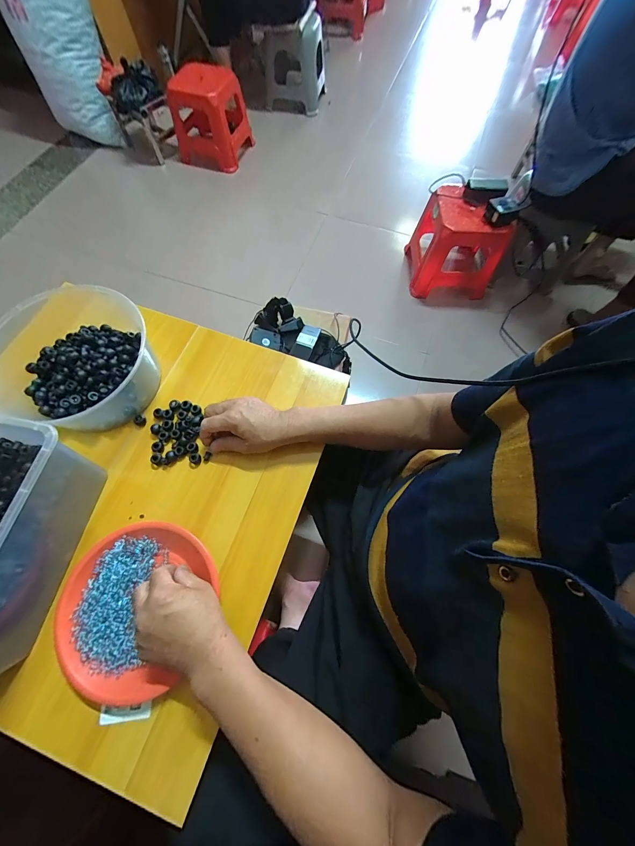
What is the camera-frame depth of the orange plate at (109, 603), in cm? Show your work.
Edges: (136, 522), (136, 707)
Actual span across the view ≈ 23.7 cm
Apparent span = 707 - 522 = 185 px
Focal length ≈ 300 px
Distance = focal length · actual span / apparent span = 300 · 23.7 / 185 = 38.4 cm
